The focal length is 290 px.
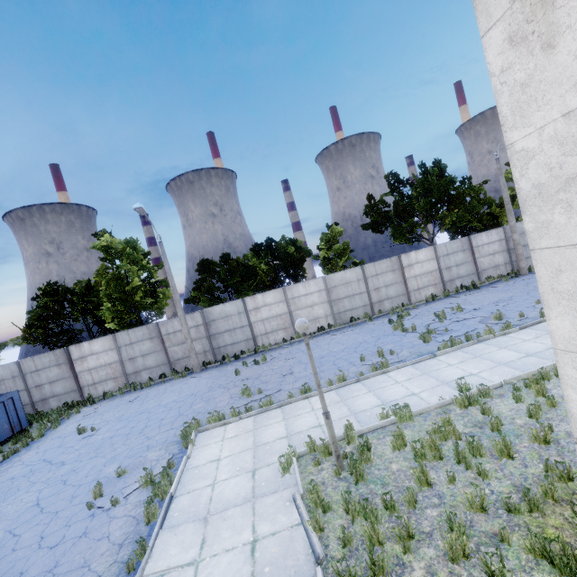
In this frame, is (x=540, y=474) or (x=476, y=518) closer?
(x=476, y=518)

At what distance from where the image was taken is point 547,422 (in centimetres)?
614

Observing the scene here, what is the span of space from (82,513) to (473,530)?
881 cm

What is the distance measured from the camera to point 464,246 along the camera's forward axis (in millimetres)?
21656

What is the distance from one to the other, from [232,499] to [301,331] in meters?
4.06

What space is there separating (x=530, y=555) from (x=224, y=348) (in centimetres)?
1759

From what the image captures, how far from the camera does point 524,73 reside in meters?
3.26

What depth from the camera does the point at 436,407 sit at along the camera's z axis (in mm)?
7652

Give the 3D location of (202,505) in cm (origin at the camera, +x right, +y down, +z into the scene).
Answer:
(-193, 486, 646)

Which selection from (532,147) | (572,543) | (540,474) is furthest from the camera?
(540,474)

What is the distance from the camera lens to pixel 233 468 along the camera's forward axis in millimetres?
7496

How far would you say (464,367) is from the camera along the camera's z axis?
9.52 m

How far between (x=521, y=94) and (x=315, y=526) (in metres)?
6.96

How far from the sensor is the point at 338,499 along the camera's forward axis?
562 centimetres

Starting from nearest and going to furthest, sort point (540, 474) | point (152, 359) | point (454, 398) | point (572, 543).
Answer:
point (572, 543) → point (540, 474) → point (454, 398) → point (152, 359)

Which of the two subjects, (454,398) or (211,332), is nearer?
(454,398)

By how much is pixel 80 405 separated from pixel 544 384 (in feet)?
70.9

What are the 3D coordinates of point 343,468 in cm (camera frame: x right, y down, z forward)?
(120, 395, 634)

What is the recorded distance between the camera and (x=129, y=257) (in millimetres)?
20719

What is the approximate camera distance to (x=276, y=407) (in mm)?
10258

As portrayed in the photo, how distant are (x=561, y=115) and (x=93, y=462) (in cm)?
1413

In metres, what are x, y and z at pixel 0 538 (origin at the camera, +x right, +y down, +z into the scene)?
(-7.20, 6.25, 7.21)

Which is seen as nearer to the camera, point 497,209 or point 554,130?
point 554,130
